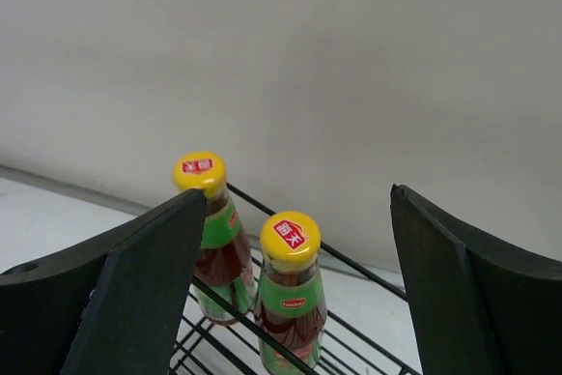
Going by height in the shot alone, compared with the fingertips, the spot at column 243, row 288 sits lower.
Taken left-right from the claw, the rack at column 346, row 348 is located 0.05 metres to the right.
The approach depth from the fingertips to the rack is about 0.03 metres.
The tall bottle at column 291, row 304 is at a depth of 0.22 metres.
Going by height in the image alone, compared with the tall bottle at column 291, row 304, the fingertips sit higher.
